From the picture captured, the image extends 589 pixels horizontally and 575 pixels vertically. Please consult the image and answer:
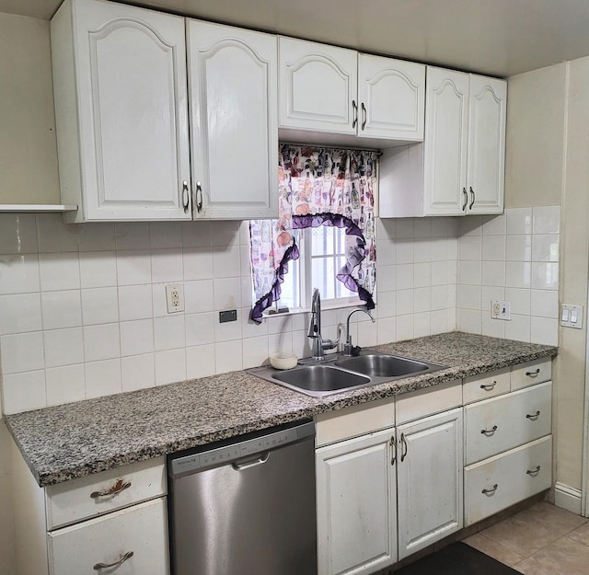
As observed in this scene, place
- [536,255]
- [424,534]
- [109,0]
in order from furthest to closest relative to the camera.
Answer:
[536,255] > [424,534] > [109,0]

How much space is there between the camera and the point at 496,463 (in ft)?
9.12

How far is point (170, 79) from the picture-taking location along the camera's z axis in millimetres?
1996

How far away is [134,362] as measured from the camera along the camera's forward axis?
229 centimetres

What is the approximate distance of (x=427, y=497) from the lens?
2502 millimetres

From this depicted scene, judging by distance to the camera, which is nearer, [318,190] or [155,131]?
[155,131]

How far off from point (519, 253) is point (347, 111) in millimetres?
1337

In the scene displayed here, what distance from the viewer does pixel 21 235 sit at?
2.03m

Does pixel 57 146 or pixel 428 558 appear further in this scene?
pixel 428 558

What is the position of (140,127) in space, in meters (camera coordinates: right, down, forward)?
(-0.54, -0.56, 1.95)

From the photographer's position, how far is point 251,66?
2174 millimetres

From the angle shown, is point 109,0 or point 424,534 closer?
point 109,0

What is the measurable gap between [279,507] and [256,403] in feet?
1.24

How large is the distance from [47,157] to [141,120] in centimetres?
42

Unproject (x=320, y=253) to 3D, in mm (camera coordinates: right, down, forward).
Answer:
(138, -179, 2904)

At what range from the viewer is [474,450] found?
106 inches

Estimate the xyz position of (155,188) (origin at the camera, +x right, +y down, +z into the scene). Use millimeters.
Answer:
(-502, -358, 1994)

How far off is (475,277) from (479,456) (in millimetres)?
1100

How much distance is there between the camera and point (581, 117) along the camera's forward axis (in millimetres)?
2795

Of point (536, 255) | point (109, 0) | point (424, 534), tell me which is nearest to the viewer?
point (109, 0)

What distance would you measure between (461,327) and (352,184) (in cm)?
121

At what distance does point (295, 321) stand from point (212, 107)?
3.70 feet

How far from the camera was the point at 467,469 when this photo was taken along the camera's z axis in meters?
2.66
